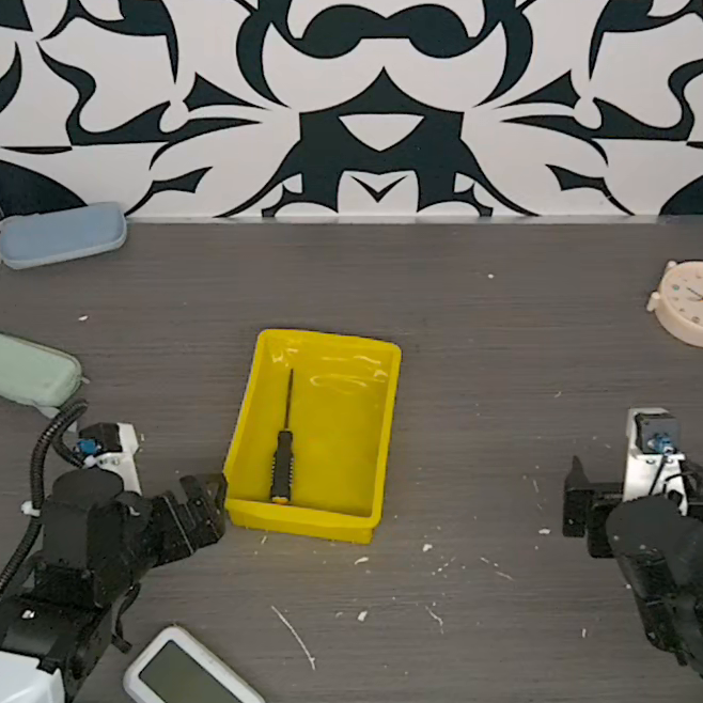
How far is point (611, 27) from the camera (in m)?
1.045
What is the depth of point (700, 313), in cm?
109.7
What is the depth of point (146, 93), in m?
1.112
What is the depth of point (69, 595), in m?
0.645
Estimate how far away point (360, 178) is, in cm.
122.5
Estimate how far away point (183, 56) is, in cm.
106.6
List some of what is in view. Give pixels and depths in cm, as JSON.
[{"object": "black screwdriver yellow tip", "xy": [283, 466], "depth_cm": 94.5}, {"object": "white digital display device", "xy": [181, 681], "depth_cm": 78.1}, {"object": "pink round alarm clock", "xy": [702, 305], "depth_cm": 110.1}, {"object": "yellow plastic bin", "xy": [344, 402], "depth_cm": 103.9}, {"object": "green glasses case", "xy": [19, 368], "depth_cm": 103.9}]
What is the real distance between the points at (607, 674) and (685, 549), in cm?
33.0
